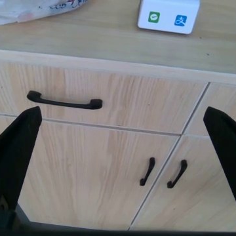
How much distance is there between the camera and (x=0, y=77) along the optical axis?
348 millimetres

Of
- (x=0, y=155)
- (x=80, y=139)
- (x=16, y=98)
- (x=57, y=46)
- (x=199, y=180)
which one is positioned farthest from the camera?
(x=199, y=180)

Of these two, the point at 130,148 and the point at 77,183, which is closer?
the point at 130,148

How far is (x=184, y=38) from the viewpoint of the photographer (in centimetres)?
38.4

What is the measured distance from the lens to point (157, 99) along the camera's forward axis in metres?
0.36

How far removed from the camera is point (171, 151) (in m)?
0.47

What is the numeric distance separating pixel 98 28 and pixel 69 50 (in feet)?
0.27

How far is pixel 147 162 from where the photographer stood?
19.96 inches

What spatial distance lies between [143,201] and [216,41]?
0.49 metres

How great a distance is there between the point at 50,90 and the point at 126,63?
134mm

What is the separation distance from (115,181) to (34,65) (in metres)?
0.38

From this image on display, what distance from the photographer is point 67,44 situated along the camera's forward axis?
13.22 inches

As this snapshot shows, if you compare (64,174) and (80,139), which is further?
(64,174)

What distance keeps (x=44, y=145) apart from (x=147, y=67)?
0.977ft

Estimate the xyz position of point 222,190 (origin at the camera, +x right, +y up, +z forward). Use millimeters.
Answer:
(274, -191, 588)

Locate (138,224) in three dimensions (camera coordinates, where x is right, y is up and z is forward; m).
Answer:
(0.081, -0.416, 0.859)

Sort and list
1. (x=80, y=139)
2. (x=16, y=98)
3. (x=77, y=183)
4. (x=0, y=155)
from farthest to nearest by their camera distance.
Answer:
(x=77, y=183), (x=80, y=139), (x=16, y=98), (x=0, y=155)

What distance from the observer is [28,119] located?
110mm

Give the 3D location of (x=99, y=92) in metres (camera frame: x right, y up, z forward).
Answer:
(-0.030, 0.041, 0.357)

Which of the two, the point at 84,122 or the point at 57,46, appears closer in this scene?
the point at 57,46

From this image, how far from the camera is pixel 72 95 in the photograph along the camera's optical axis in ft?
1.20

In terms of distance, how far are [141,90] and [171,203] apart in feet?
1.51

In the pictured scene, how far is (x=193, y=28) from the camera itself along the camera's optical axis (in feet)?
1.37
